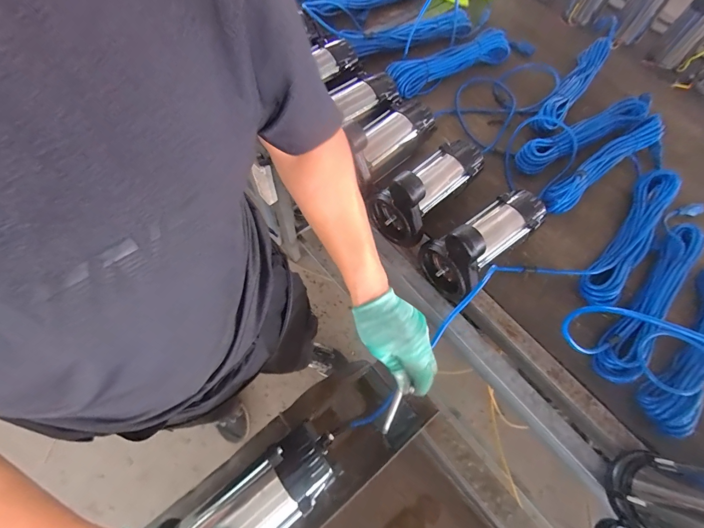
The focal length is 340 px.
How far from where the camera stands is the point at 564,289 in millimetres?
620

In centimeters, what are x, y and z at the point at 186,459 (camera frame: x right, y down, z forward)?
(-56.8, 67.3, 115.7)

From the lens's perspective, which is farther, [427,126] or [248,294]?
[427,126]

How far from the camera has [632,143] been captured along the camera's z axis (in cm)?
71.5

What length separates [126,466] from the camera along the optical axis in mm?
1090

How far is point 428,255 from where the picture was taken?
63.5cm

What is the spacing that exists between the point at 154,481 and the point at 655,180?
5.189ft

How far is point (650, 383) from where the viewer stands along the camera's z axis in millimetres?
534

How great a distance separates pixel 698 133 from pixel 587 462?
2.695ft

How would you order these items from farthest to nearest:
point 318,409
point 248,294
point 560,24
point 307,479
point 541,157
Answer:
point 560,24
point 541,157
point 318,409
point 307,479
point 248,294

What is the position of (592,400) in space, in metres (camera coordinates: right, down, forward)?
(0.398, 0.225, 0.556)

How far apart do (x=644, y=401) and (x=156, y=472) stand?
133.9cm

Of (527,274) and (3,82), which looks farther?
(527,274)

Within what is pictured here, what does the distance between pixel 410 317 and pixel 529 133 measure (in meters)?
0.609

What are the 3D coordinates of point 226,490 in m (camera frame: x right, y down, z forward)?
(-0.159, 0.287, 0.428)

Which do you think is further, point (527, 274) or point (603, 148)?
point (603, 148)

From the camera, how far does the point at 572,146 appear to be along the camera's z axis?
0.735m

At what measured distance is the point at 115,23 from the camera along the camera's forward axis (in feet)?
0.516

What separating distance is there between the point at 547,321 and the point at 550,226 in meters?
0.199

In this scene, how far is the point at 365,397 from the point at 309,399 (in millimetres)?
299

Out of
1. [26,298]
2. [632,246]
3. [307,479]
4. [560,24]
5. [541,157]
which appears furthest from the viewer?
[560,24]

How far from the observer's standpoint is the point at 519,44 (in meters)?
0.923

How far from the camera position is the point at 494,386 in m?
0.594
